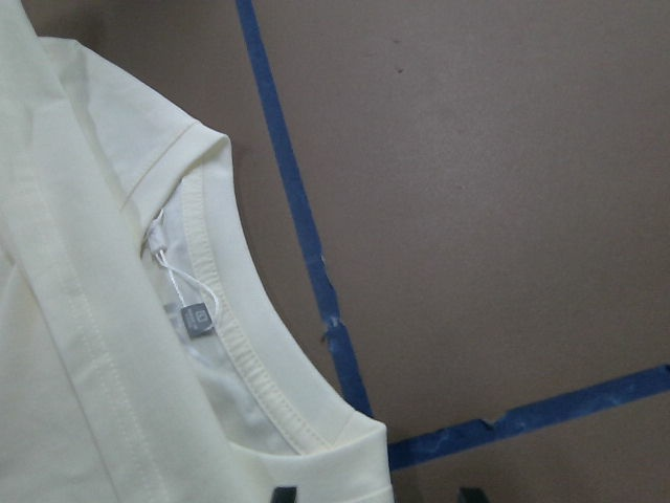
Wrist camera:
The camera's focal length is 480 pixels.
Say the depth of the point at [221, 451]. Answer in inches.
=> Somewhere near 7.9 inches.
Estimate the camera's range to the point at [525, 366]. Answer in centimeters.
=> Its depth is about 20.4 centimeters.
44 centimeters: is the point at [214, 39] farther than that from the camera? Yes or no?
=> No
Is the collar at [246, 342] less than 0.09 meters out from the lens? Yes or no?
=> No
